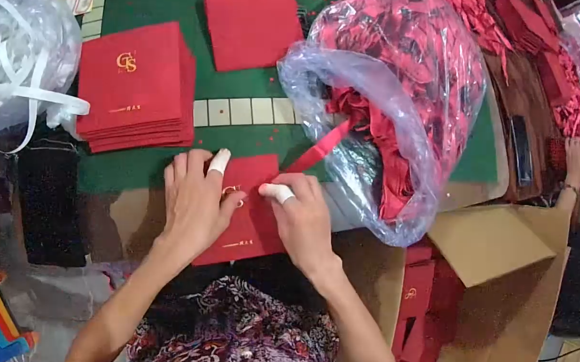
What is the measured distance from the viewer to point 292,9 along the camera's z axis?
1.364 ft

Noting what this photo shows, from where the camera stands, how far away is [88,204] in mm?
359

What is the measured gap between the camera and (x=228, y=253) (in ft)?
1.337

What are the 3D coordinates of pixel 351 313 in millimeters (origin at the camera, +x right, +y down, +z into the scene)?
(91, 174, 369)

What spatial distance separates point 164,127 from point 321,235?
0.235 metres

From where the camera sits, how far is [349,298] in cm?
37.3

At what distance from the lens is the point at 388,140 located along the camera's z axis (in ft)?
1.424

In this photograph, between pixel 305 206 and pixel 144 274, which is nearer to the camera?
pixel 144 274

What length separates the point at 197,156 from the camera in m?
0.353

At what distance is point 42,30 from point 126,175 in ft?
0.780

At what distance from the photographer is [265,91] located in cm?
42.8

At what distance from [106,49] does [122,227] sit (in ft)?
0.847

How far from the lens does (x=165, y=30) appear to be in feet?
1.075

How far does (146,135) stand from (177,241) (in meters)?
0.136

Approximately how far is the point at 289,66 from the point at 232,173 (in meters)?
0.175

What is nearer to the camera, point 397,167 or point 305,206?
point 305,206

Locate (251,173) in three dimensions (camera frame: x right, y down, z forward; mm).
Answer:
(-53, -10, 411)

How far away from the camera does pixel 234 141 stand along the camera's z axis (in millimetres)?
408

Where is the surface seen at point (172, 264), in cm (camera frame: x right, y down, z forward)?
(-13.5, 9.8, 31.6)

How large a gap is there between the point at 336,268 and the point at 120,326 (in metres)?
0.283
